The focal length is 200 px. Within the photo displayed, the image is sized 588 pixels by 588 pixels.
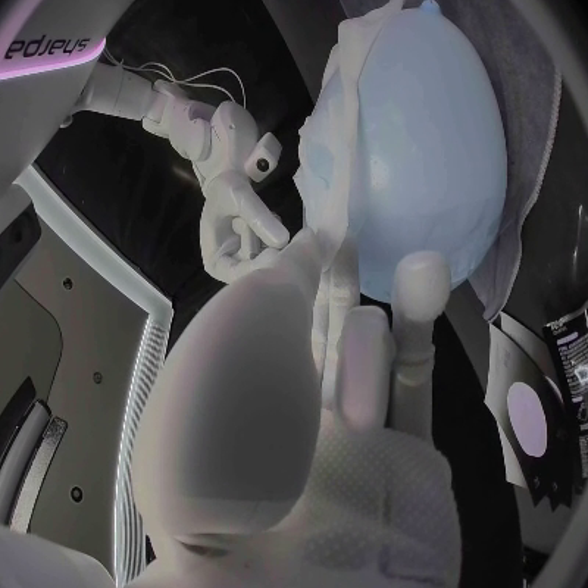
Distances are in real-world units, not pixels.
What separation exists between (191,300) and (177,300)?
24.6cm

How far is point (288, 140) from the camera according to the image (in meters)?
1.085

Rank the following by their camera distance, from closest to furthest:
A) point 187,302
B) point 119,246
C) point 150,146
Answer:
point 150,146
point 119,246
point 187,302

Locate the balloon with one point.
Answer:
(429, 149)

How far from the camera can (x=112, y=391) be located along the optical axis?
94.3 centimetres

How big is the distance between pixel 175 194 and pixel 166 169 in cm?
15.5

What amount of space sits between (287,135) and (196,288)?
1.234 meters

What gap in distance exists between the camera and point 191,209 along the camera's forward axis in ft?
3.999

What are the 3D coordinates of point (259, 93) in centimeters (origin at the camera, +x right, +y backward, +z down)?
(-17.1, -87.4, -88.7)

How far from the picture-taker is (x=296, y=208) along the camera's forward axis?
126.2cm

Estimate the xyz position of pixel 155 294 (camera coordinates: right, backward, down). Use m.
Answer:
(-1.278, -1.549, -0.011)

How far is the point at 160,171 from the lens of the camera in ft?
3.239

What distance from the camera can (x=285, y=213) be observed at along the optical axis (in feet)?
4.207

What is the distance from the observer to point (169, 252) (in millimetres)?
1385

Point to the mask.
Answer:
(328, 155)

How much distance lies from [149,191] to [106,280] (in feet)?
2.223

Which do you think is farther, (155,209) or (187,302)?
(187,302)

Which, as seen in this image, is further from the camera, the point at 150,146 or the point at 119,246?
the point at 119,246

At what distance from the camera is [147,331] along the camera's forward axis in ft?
4.552
